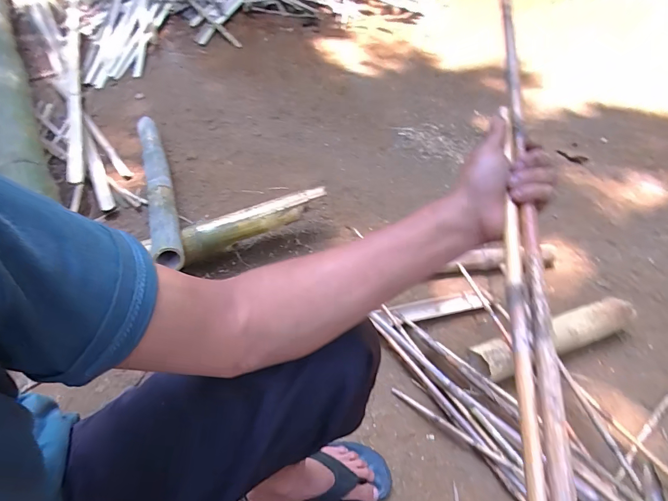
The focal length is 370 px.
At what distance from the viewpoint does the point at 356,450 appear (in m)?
0.739

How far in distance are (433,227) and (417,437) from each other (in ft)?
2.051

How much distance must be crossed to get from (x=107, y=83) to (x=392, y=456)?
197.5 cm

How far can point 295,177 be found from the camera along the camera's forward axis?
144.2cm

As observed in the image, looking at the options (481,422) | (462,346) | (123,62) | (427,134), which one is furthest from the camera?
(123,62)

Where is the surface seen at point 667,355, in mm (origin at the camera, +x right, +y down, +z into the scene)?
(893, 281, 1001)

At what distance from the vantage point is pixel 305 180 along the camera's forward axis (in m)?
1.410

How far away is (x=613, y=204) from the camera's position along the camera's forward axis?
1.388 meters

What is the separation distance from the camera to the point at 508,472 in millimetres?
732

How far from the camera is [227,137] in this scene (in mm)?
1506

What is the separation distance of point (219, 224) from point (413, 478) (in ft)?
2.496

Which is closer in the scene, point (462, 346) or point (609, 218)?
point (462, 346)

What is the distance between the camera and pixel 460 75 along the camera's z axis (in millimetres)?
1977

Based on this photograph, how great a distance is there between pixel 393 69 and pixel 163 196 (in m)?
1.575

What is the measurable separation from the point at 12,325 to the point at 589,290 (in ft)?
4.374

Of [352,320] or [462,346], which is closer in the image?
[352,320]

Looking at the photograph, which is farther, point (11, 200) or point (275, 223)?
point (275, 223)

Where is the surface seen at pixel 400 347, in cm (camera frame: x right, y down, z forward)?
(16.2, 23.7, 90.9)

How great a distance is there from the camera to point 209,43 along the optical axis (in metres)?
2.188

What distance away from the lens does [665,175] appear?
1.497 m

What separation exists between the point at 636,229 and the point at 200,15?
252.9 cm

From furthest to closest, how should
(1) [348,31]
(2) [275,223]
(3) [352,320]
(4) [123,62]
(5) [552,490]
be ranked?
(1) [348,31] > (4) [123,62] > (2) [275,223] > (3) [352,320] > (5) [552,490]

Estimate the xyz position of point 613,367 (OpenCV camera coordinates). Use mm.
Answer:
(723, 304, 968)
